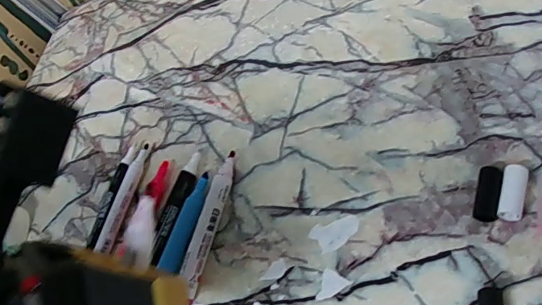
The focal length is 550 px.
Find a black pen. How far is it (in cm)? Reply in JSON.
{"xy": [184, 186], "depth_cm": 44.9}
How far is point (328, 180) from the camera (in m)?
0.386
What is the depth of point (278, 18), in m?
0.500
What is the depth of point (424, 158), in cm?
35.3
